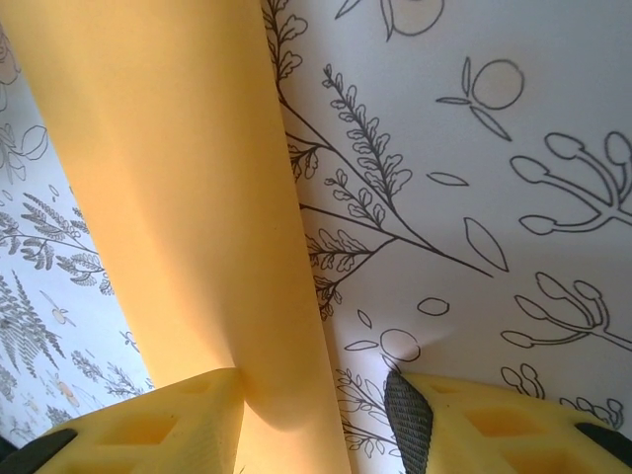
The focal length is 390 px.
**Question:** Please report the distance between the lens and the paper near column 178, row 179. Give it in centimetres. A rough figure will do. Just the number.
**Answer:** 8

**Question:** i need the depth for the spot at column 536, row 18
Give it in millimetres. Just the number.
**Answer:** 50

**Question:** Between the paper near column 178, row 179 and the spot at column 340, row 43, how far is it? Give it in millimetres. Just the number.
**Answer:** 42

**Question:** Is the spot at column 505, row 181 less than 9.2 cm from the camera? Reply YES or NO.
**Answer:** YES

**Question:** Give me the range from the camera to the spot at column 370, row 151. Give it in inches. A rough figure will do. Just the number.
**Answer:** 3

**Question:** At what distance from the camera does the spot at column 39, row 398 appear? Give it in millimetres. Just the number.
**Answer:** 247

